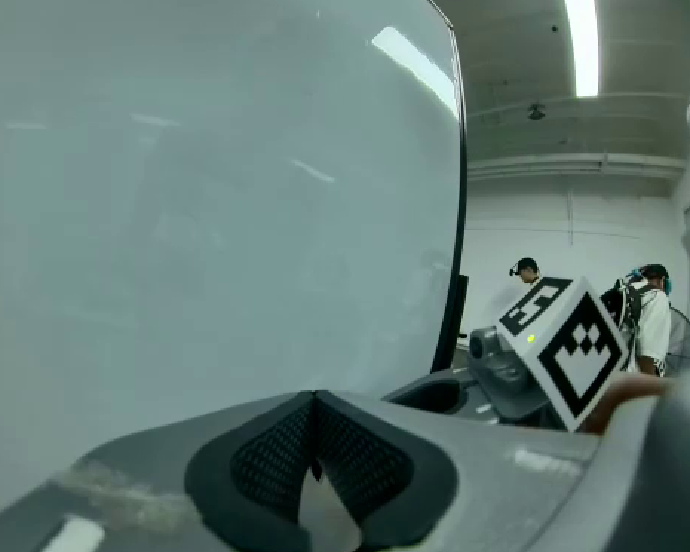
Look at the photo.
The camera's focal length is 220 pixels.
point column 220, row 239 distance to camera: 12 centimetres
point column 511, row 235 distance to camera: 265 centimetres
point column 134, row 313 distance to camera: 9 centimetres
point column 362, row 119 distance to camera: 19 centimetres
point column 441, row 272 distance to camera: 29 centimetres
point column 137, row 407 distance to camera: 9 centimetres
